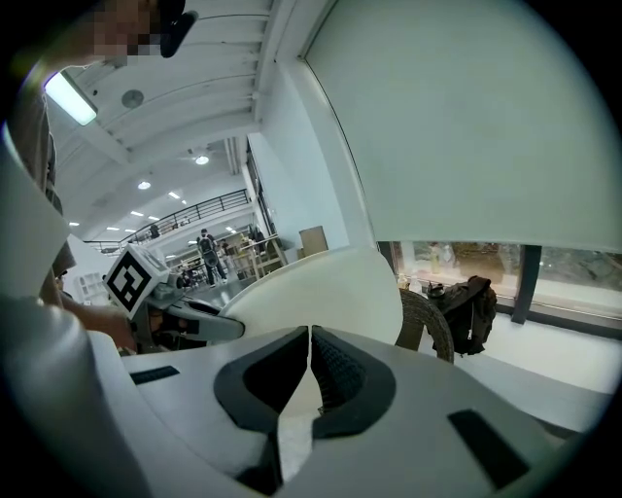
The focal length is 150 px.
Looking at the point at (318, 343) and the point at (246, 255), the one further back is the point at (246, 255).
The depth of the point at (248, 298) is 19.7 cm.
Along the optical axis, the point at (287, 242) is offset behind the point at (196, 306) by 249.9 cm.
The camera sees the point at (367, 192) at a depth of 93.3 cm.
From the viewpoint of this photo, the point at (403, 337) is 51.6 cm away.
